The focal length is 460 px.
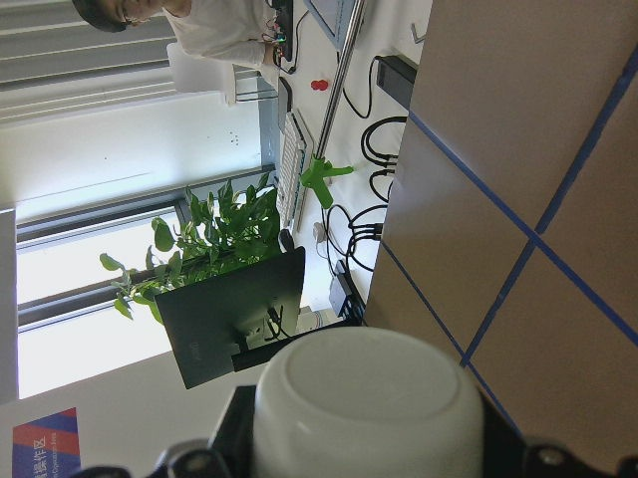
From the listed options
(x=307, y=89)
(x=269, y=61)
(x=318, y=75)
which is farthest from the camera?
(x=269, y=61)

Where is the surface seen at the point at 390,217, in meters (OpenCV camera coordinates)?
(0.107, -0.033, 0.719)

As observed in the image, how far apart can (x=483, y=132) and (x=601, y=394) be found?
0.277 m

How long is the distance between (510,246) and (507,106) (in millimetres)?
145

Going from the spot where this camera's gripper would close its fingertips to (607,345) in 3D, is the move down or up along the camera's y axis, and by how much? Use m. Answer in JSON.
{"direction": "down", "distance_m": 0.037}

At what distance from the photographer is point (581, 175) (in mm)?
389

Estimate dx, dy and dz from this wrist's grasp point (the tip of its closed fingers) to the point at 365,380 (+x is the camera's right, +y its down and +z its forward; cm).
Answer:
(-0.1, -2.2, -4.5)

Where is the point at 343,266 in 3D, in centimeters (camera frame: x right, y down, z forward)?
(5.5, 6.8, 114.8)

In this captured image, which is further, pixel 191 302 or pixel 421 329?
pixel 191 302

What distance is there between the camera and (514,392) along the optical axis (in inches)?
21.74

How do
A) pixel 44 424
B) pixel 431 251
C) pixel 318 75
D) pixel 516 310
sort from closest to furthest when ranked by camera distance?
pixel 516 310 < pixel 431 251 < pixel 318 75 < pixel 44 424

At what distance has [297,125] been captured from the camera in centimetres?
117.4

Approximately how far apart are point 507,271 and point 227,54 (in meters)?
1.232

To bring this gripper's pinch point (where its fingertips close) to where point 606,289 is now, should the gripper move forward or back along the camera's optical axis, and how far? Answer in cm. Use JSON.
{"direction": "forward", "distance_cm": 23.6}

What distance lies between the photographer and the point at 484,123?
477 millimetres

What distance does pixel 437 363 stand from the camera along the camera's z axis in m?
0.123

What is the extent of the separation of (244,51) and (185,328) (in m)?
0.914

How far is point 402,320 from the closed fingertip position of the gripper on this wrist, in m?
0.636

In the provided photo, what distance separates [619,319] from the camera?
39.2 centimetres

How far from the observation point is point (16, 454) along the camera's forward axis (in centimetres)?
218.0

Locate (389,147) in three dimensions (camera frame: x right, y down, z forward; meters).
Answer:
(0.114, -0.153, 0.776)

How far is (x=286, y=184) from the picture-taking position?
136.2cm

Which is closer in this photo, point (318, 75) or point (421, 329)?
point (421, 329)

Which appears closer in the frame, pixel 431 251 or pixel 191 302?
pixel 431 251

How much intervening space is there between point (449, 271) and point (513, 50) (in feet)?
0.941

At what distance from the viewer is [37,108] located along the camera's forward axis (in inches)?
123.41

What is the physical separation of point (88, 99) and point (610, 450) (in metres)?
3.583
